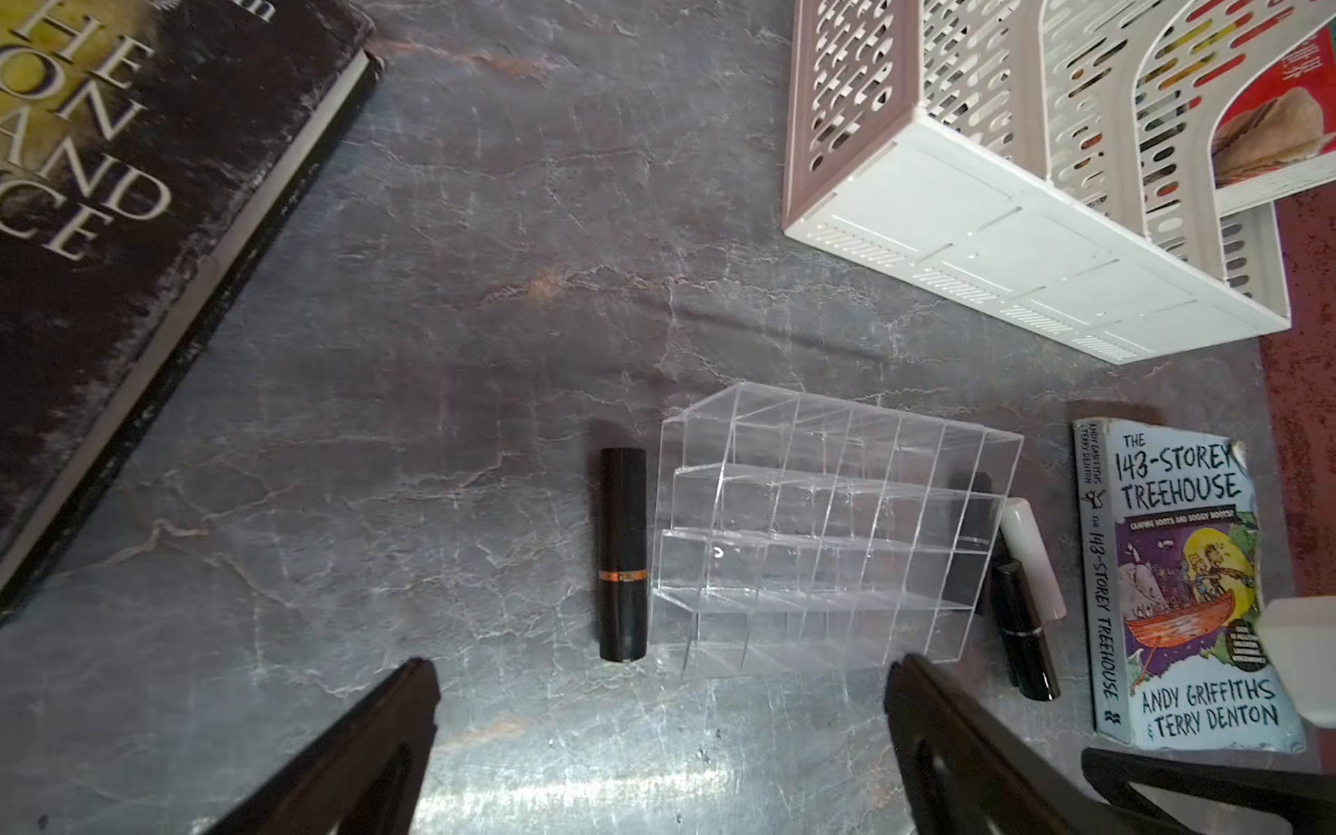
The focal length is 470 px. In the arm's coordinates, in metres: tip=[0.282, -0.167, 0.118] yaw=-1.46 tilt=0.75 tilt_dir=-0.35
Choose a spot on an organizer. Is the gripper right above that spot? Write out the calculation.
Organizer: pixel (828, 509)
Spot straight below the gripper: (562, 593)
Gap right in the image ≈ 0.139 m
Gap up in the image ≈ 0.032 m
Image right, in the arm's axes = (cos(yaw), sin(yaw)) = (cos(-1.46), sin(-1.46)) = (0.111, -0.994)
Image up, in the arm's axes = (-sin(yaw), cos(yaw)) = (0.994, 0.111)
Move = gap right × image right + gap up × image up = 0.139 × (0.111, -0.994) + 0.032 × (0.994, 0.111) = (0.047, -0.135) m
Target = tip + move = (0.282, -0.167) + (0.047, -0.135) = (0.329, -0.302) m
Distance to move = √(0.047² + (-0.135)²) = 0.143 m
Lined up (within 0.02 m)? 0.143 ≥ 0.02, so no
